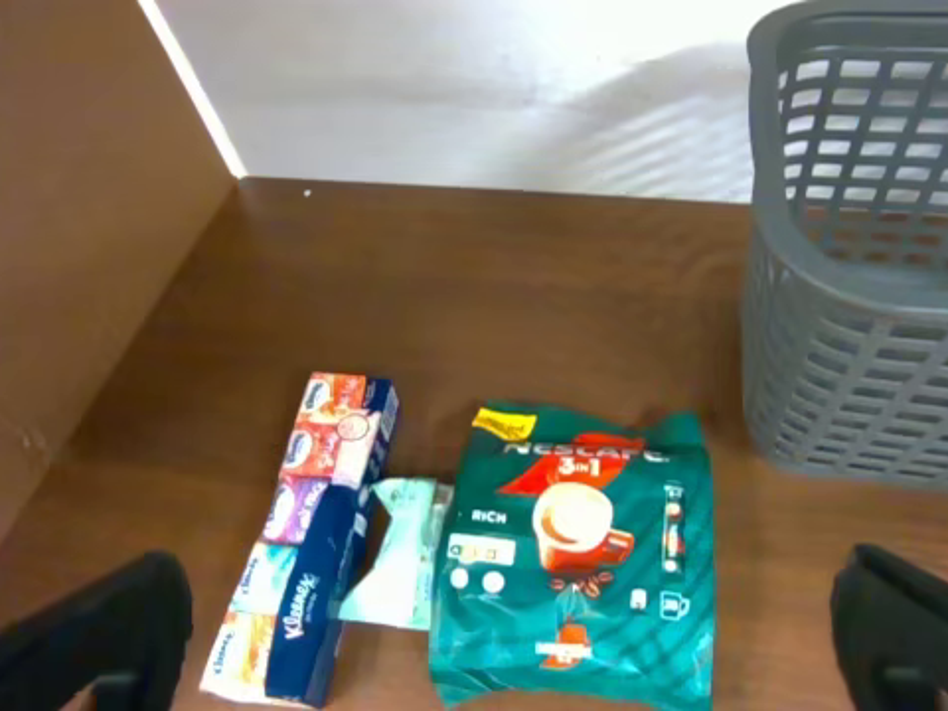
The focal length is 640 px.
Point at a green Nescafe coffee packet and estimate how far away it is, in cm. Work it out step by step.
Pixel: (573, 611)
Edges: (439, 553), (712, 559)
Size in pixels = sqrt((712 - 439)^2 + (559 - 553)^2) = 273 px
Actual size: about 19.2 cm
Depth = focal length * actual size / size in pixels = 640 * 19.2 / 273 = 45.0 cm
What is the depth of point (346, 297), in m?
0.710
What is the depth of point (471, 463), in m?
0.505
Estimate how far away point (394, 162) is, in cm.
79.6
